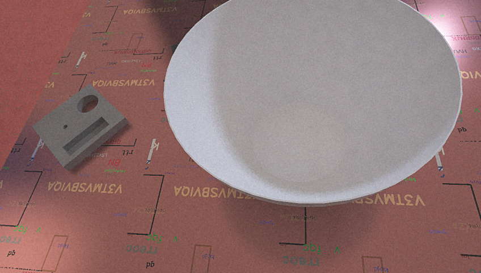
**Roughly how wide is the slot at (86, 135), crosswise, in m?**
0.020

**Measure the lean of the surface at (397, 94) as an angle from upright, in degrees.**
30

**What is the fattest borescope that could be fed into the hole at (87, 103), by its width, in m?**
0.032

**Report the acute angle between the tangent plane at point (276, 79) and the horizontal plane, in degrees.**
54

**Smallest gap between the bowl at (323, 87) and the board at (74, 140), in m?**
0.141

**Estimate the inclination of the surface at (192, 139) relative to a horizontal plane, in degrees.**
69

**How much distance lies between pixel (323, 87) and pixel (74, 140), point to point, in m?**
0.332

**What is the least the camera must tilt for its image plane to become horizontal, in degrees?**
32

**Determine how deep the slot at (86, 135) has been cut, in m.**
0.011

